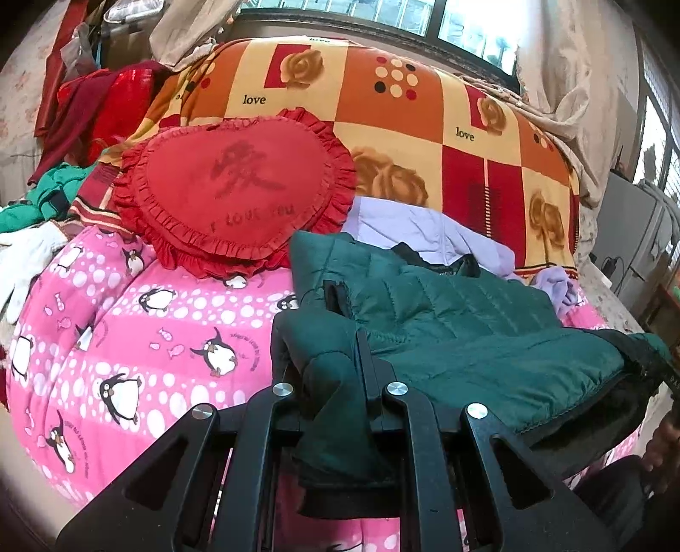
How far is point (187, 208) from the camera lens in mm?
327

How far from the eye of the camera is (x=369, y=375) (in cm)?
8.9

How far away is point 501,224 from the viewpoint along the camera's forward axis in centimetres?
56.3

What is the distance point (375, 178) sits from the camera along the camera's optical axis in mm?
526

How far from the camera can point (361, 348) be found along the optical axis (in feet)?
0.344

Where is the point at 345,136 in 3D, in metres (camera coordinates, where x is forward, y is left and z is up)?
(0.523, -0.019, 0.316)

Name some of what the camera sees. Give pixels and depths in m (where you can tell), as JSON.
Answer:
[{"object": "pink penguin blanket", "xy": [149, 323], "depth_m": 0.240}, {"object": "checked rose blanket", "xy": [404, 106], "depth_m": 0.512}, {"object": "lilac garment", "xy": [417, 225], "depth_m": 0.491}, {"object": "red heart-shaped cushion", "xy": [238, 187], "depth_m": 0.366}, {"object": "green quilted jacket", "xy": [459, 314]}]

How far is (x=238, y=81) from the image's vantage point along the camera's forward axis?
0.468m

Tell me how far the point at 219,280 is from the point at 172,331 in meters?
0.118

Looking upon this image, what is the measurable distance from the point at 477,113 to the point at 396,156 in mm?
300

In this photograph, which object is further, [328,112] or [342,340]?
[328,112]

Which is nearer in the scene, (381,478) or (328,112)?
(381,478)

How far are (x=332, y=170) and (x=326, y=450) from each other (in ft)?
1.636

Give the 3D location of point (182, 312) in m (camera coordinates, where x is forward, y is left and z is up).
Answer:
(0.270, 0.182, -0.041)

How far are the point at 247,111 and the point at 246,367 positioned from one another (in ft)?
1.844

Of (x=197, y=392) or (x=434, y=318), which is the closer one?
(x=197, y=392)

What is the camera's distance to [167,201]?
0.315m

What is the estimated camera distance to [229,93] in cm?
47.4
